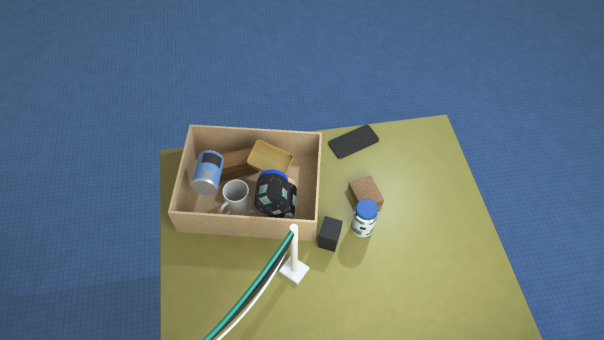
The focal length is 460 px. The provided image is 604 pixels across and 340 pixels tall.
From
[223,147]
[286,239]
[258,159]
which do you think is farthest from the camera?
[223,147]

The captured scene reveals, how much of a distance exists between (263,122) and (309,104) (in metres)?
0.30

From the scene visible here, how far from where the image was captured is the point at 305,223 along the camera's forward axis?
4.066ft

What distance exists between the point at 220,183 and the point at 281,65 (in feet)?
5.37

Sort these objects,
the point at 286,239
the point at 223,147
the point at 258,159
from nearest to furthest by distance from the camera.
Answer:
the point at 286,239, the point at 258,159, the point at 223,147

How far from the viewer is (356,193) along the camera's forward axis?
1376 mm

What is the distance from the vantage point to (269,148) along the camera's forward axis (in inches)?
53.80

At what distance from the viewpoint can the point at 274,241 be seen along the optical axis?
1329 millimetres

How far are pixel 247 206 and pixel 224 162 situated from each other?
0.15 meters

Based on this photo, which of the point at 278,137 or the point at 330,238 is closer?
the point at 330,238

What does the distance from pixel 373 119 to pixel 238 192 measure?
1.47 meters

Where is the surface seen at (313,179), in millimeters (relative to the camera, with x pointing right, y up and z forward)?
(37, -28, 1440)

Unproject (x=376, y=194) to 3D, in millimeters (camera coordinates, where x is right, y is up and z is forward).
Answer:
(221, -73, 1376)

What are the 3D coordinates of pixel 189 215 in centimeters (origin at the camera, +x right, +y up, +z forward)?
(-30.3, -12.2, 124.5)

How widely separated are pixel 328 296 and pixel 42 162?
196.1 centimetres

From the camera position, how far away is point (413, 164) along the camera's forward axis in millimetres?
1478

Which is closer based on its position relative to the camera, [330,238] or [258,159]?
[330,238]

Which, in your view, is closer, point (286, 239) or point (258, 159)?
point (286, 239)

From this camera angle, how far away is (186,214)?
1239mm

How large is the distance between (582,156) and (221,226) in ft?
7.19

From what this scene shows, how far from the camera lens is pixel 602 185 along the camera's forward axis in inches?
96.89

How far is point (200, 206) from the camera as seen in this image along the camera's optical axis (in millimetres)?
1383

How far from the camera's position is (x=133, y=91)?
277.4 cm
